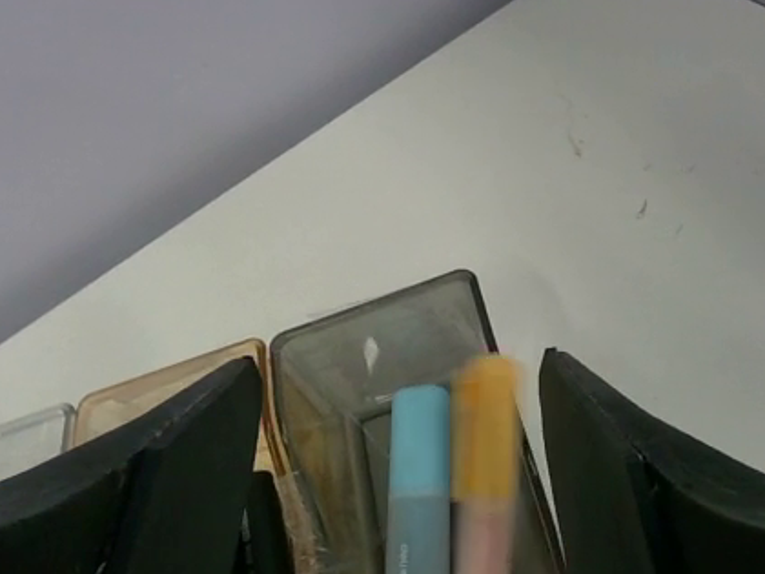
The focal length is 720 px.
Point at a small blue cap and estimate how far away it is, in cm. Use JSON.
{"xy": [418, 463], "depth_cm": 26.4}
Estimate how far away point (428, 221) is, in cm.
35.8
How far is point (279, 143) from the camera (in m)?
0.440
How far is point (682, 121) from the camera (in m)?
0.347
